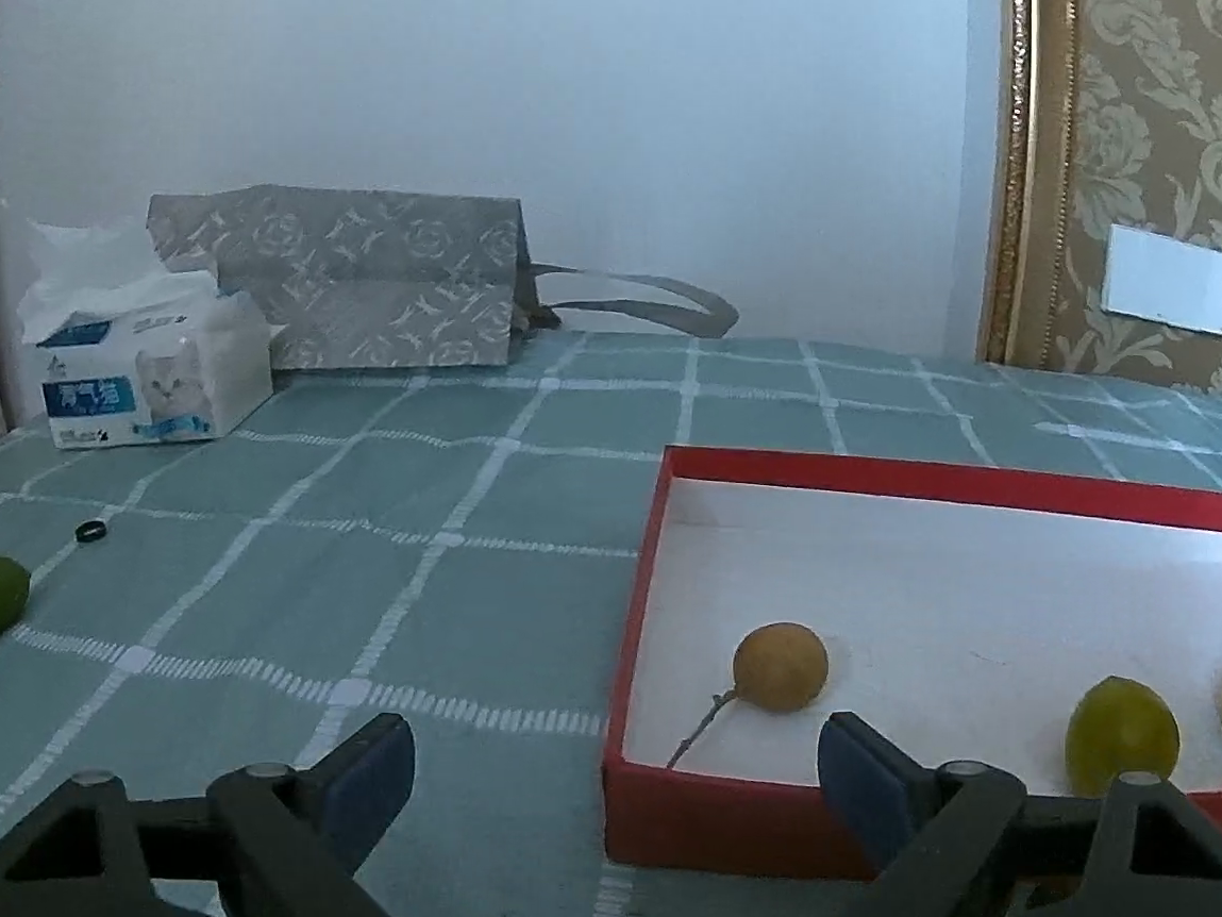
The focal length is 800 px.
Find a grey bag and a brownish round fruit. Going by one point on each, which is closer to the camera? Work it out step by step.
Grey bag: pixel (368, 281), depth ≈ 50.9 cm
Brownish round fruit: pixel (775, 665), depth ≈ 21.8 cm
Depths: 21.8 < 50.9
Closer to the camera: brownish round fruit
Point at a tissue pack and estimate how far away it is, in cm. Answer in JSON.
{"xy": [173, 372], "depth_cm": 39.5}
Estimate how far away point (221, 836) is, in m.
0.081
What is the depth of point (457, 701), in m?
0.233
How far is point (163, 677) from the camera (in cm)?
23.1
